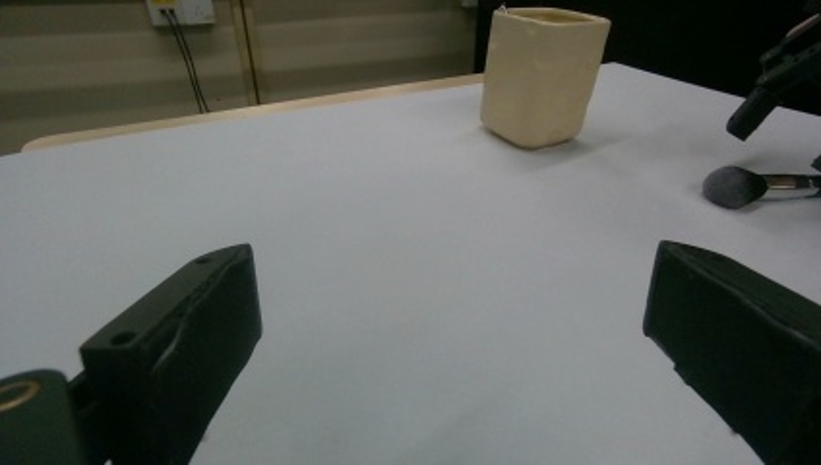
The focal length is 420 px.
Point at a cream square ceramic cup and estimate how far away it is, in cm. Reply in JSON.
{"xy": [545, 45], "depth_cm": 33.5}
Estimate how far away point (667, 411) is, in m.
0.178
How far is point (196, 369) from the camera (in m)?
0.072
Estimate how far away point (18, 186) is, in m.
0.306
